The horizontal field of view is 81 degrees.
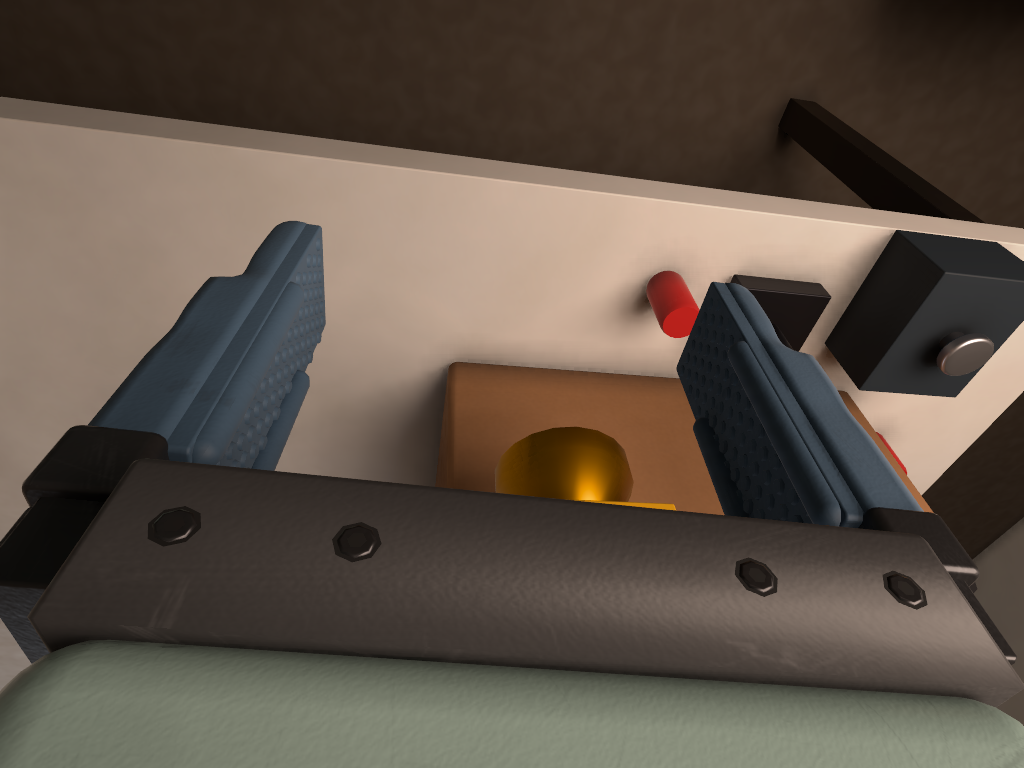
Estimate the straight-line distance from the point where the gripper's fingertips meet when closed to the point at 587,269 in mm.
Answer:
526

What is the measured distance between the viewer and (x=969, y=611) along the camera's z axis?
66 mm

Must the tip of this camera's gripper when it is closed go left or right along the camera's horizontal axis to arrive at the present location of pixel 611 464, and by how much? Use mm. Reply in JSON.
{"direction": "right", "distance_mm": 73}

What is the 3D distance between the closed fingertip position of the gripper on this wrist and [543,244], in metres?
0.502

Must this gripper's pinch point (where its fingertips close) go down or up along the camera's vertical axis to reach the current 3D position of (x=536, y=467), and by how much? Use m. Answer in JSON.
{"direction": "down", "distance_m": 0.082}

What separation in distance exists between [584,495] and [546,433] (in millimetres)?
54

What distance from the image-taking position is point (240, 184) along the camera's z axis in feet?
1.871

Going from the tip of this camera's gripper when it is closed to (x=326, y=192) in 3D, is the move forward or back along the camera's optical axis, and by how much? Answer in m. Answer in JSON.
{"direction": "forward", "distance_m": 0.429}

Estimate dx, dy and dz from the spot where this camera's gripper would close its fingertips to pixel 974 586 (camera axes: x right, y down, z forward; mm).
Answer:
(344, 172, 291)

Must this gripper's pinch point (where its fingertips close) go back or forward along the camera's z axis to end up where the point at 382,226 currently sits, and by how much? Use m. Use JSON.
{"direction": "forward", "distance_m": 0.457}

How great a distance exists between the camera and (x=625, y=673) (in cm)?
5.7

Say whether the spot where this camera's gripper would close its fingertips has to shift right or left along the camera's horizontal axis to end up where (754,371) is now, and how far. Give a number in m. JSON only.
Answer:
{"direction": "right", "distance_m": 0.048}

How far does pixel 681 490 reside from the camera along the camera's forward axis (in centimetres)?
63.2

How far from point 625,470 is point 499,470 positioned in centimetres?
9.7

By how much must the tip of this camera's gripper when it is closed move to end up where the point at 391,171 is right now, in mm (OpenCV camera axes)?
(-117, -184, 420)

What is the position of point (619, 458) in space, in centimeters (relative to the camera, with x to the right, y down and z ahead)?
(8.1, 5.6, 44.8)

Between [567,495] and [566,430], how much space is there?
5.0 centimetres

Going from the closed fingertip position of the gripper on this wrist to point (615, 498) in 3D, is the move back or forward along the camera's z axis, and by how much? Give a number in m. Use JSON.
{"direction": "forward", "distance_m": 0.289}

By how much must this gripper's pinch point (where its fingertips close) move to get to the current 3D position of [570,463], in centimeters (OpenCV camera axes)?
(4.2, 7.8, 27.9)

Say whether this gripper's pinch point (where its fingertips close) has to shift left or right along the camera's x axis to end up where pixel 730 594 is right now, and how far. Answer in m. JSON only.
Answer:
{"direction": "right", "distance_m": 0.023}
